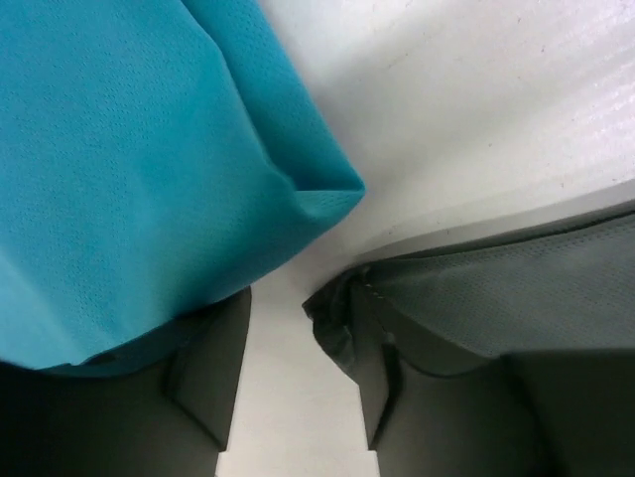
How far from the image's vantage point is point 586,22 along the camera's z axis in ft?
0.293

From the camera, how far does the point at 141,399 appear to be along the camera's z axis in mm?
67

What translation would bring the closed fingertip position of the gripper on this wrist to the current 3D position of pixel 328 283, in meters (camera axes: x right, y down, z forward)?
(0.012, -0.001, 0.006)

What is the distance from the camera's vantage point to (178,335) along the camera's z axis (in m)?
0.091

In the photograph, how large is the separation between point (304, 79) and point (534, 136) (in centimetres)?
6.9

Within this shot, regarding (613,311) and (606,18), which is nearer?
(606,18)

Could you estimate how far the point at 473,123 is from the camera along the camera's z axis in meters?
0.108

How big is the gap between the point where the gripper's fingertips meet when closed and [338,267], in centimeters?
1.8

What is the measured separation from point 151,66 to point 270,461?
0.236 m

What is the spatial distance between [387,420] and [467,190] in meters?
0.071

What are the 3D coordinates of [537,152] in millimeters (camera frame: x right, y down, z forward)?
(62, -25, 105)

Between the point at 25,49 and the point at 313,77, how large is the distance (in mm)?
84

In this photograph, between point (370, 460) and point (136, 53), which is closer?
point (136, 53)

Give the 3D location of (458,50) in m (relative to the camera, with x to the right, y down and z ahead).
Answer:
(0.039, -0.051, 0.101)

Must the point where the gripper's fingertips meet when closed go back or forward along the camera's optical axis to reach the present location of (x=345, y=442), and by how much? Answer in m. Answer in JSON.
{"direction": "forward", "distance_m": 0.056}

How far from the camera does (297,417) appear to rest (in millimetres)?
212

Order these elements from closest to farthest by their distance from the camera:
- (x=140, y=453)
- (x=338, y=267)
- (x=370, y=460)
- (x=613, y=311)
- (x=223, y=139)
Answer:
(x=140, y=453)
(x=223, y=139)
(x=613, y=311)
(x=338, y=267)
(x=370, y=460)

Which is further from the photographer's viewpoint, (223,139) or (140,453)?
(223,139)

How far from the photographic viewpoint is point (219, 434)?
0.399ft

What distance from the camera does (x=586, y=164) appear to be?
4.02 inches

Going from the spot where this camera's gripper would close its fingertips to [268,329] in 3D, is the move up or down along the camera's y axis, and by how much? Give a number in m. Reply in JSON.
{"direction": "down", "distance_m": 0.024}

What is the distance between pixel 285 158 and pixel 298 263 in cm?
6.4

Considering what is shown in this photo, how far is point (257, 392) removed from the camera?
0.704 ft

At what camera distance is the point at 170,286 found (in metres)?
0.111

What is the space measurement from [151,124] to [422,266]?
0.317 feet

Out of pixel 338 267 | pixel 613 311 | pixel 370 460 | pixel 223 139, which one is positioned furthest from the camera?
pixel 370 460

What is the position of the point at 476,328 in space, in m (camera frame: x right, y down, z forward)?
(0.060, 0.030, 0.138)
